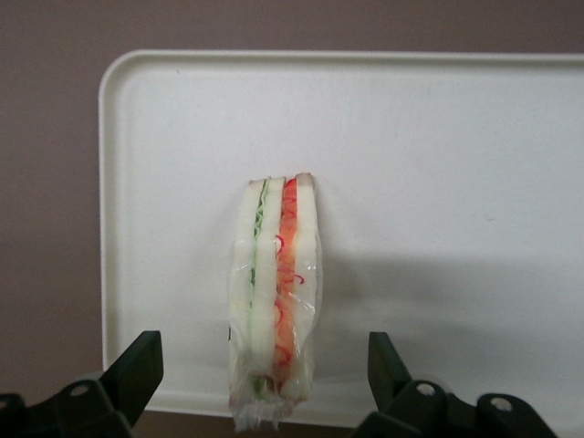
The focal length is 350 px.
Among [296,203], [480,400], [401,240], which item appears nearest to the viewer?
[480,400]

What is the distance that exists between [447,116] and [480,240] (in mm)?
90

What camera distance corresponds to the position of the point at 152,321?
0.272 meters

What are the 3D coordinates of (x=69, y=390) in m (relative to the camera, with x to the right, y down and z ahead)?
(-0.066, 0.049, 0.103)

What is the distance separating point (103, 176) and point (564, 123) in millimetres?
325

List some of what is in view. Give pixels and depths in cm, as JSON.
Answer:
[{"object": "sandwich", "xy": [275, 302], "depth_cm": 18.6}, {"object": "cream tray", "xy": [456, 164], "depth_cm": 24.5}]

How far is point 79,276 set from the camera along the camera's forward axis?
0.907 feet

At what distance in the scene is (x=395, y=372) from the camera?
11.5cm

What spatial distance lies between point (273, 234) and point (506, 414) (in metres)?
0.148

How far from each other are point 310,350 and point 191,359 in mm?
136

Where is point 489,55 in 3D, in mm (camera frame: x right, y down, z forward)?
(130, -113, 235)

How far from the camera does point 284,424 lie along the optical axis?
0.272 metres

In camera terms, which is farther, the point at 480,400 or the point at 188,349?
the point at 188,349

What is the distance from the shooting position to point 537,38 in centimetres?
23.5

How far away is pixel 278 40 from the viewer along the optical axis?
0.248 metres

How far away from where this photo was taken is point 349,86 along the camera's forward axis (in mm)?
245

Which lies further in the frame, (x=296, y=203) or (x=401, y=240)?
(x=401, y=240)

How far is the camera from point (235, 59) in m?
0.250
